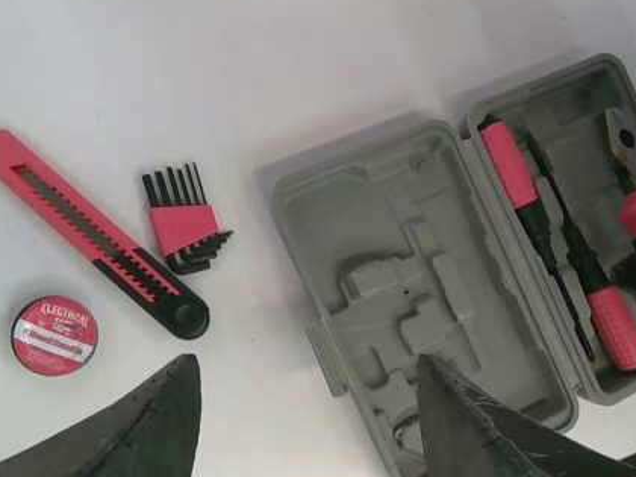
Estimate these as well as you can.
Q: Pushing the round red disc leftward: does that bring it nearer the image centre?
A: no
Q: Do you agree or disagree: the gripper isn't to the left of the round red disc in the wrist camera image.
A: agree
